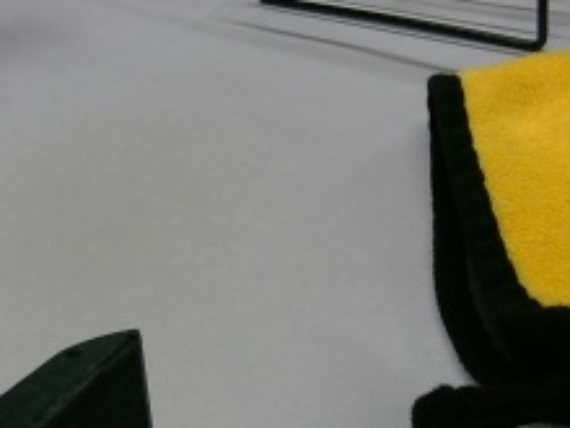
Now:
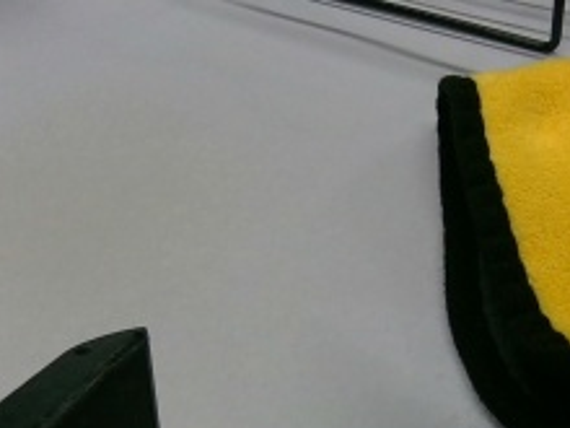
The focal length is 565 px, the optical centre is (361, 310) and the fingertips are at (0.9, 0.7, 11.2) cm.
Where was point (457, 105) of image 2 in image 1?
[442, 100]
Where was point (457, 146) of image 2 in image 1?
[442, 137]
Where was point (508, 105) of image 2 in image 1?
[491, 97]
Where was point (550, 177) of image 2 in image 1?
[530, 161]
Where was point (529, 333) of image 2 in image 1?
[507, 301]
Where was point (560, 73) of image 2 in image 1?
[542, 66]
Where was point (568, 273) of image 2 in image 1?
[546, 247]
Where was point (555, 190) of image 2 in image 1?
[535, 173]
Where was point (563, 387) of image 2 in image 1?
[539, 351]
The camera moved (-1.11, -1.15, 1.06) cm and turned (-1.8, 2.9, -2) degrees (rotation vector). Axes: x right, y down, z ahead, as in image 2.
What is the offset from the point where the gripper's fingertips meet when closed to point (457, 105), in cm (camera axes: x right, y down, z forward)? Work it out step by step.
Same point in image 1: (442, 100)
Lens distortion: small
With the camera's turn undone = (442, 100) rotated by (1.8, -2.9, 2) degrees = (421, 83)
Shift in x = 421 − 457 = -36 px
Pixels from centre = 421 − 361 = 60 px
Depth = (focal length × move right − pixels from centre × move ahead) ÷ shift = (565 × (-1.11) − 60 × 1.06) ÷ (-36) = (-627.15 − 63.6) ÷ (-36) = -690.75 ÷ (-36) = 19.2 cm
Right of the camera = (x − centre x) × depth ÷ focal length = (457 − 361) × 19.2 ÷ 565 = 3.3 cm
Down from the camera = (y − centre y) × depth ÷ focal length = (105 − 310) × 19.2 ÷ 565 = -7.0 cm
Offset = (right, down, depth) − fingertips = (3.3, -7.0, 19.2) − (0.9, 0.7, 11.2) = (2.4, -7.7, 8.0) cm
Between the fingers? no
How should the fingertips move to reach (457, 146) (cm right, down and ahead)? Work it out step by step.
Same point in image 1: (442, 137)
Lens distortion: small
With the camera's turn undone = (442, 137) rotated by (1.8, -2.9, 2) degrees = (420, 121)
Shift in x = 420 − 457 = -37 px
Pixels from centre = 420 − 361 = 59 px
Depth = (focal length × move right − pixels from centre × move ahead) ÷ shift = (565 × (-1.11) − 59 × 1.06) ÷ (-37) = (-627.15 − 62.54) ÷ (-37) = -689.69 ÷ (-37) = 18.6 cm
Right of the camera = (x − centre x) × depth ÷ focal length = (457 − 361) × 18.6 ÷ 565 = 3.2 cm
Down from the camera = (y − centre y) × depth ÷ focal length = (146 − 310) × 18.6 ÷ 565 = -5.4 cm
Offset = (right, down, depth) − fingertips = (3.2, -5.4, 18.6) − (0.9, 0.7, 11.2) = (2.3, -6.1, 7.4) cm
Between the fingers? no
